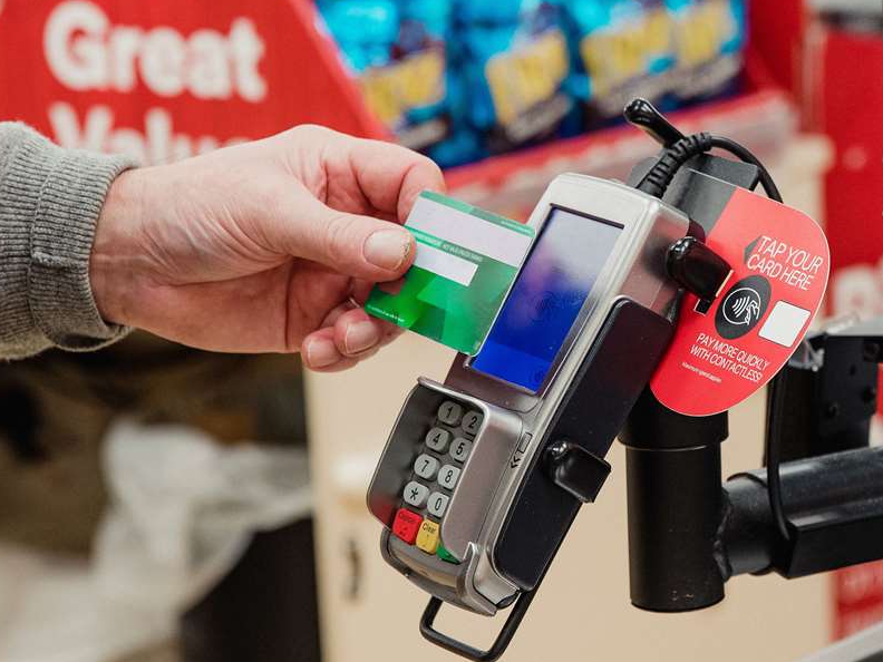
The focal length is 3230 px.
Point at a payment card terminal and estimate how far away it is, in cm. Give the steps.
Pixel: (529, 407)
Edges: (423, 629), (641, 193)
Apparent size = √((641 - 423)² + (629 - 193)²) = 487 px
True size ≈ 21.1 cm
Distance from the camera = focal length × true size / apparent size = 3230 × 21.1 / 487 = 139.9 cm
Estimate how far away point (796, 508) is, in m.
1.518
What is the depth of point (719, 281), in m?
1.407
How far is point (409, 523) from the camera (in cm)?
141.1
